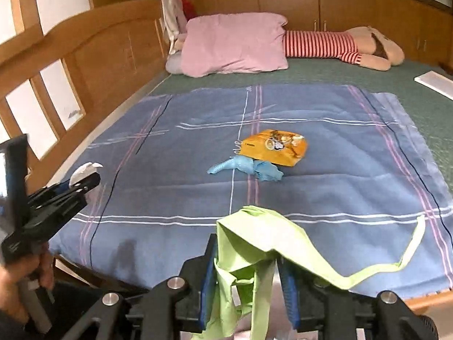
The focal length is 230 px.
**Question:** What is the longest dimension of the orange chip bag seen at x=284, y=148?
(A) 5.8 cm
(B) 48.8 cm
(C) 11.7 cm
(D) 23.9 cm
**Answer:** C

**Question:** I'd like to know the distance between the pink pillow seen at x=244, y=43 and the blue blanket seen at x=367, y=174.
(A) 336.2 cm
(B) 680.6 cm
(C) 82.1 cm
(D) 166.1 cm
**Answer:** C

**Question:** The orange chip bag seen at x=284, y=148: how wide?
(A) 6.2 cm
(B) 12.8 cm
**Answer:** A

